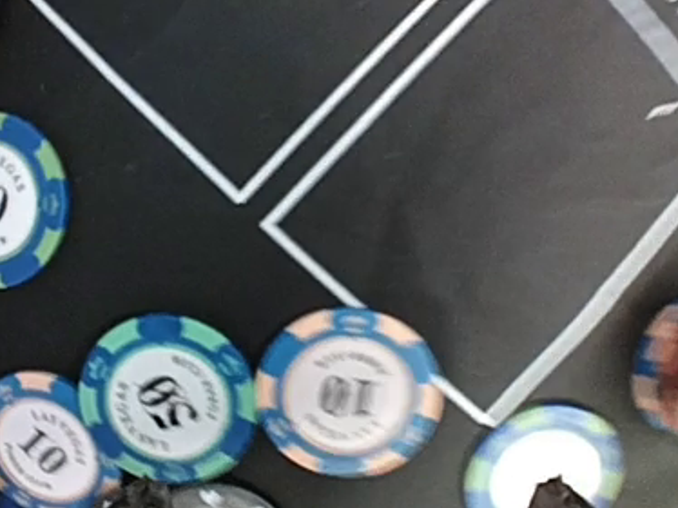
[request] In this image, is the spot at 271,73 over 30 cm away from the camera?
[reply] nope
[request] Find the distance between the spot at 271,73 and the spot at 238,133. Answer in a sentence.
[reply] The spot at 238,133 lies at a distance from the spot at 271,73 of about 1.4 cm.
[request] Find the depth of the spot at 354,146. Answer in a sentence.
[reply] From the viewpoint of this photo, the spot at 354,146 is 12.6 cm away.
[request] Straight-line distance, the spot at 265,31 to the spot at 93,276? Answer in a sentence.
[reply] Measured in 3D, the distance from the spot at 265,31 to the spot at 93,276 is 6.5 cm.
[request] Range to the spot at 238,133? Answer in a sentence.
[reply] The spot at 238,133 lies at roughly 12.4 cm from the camera.
